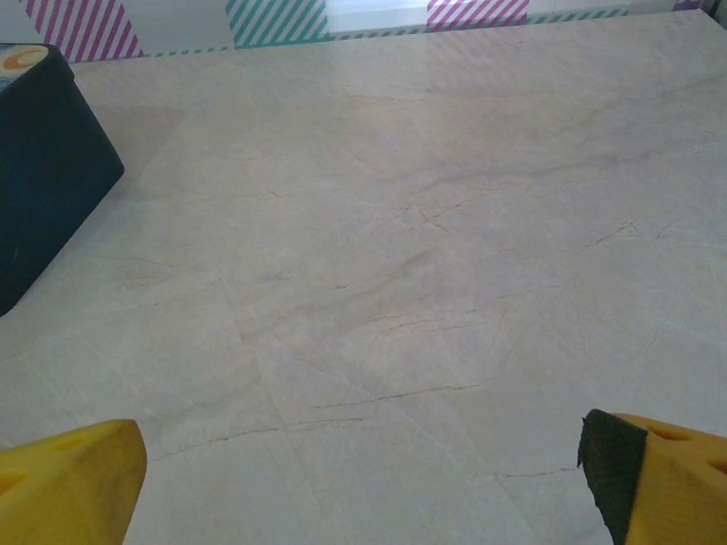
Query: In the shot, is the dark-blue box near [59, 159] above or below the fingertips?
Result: above
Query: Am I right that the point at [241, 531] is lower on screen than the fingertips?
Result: yes
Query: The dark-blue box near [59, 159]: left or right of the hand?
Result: left
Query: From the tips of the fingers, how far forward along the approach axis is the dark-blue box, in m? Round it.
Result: 0.17
